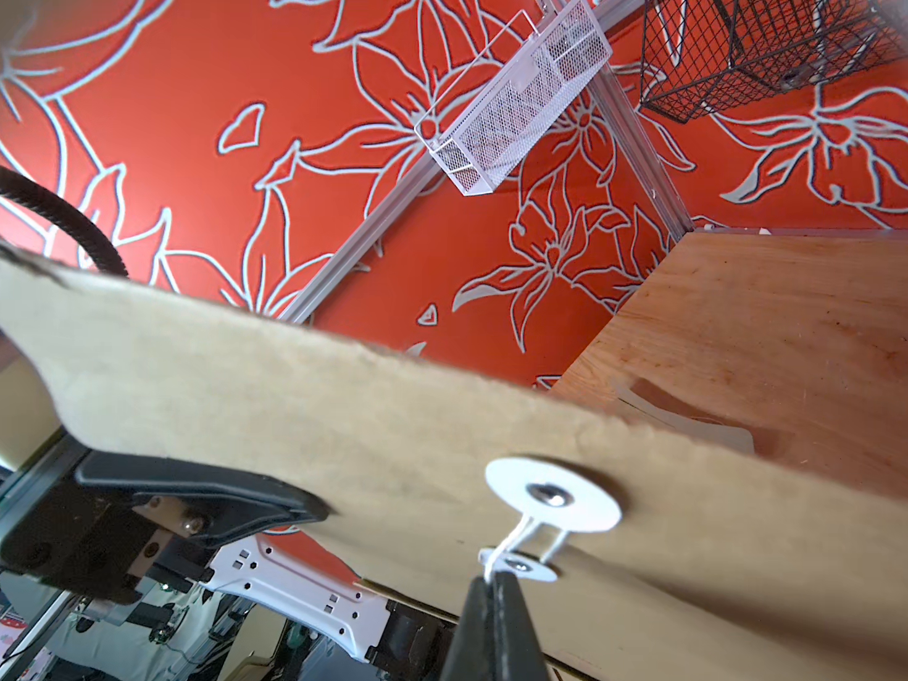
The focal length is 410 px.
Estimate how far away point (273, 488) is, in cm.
14.2
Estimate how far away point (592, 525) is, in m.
0.08
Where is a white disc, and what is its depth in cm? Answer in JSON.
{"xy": [550, 492], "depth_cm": 7.3}
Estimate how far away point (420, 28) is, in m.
0.62
